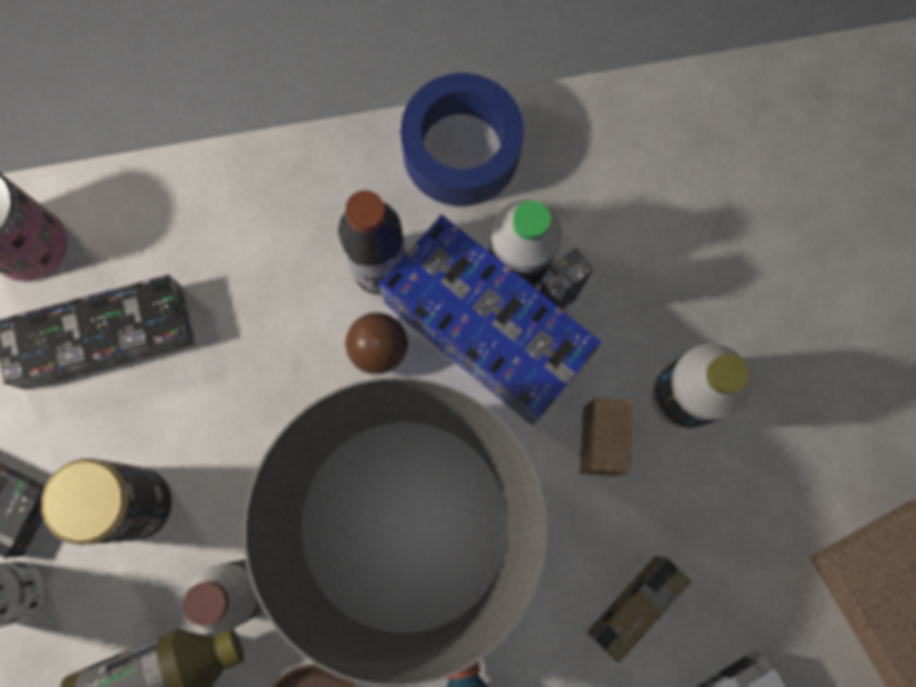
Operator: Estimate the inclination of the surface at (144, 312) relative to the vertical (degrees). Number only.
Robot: 90
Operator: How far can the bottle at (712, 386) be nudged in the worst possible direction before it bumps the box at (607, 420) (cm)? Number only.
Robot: 3.2
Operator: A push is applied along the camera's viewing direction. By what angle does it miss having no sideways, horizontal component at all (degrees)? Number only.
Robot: 11
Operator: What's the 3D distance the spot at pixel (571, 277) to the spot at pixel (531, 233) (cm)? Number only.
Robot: 4.9
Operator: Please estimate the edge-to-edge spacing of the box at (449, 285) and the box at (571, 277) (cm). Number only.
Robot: 0.7
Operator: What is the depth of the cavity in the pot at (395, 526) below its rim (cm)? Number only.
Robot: 14.8
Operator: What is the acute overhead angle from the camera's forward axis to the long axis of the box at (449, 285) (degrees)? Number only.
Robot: 54
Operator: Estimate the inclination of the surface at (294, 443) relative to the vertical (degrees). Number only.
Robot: 5
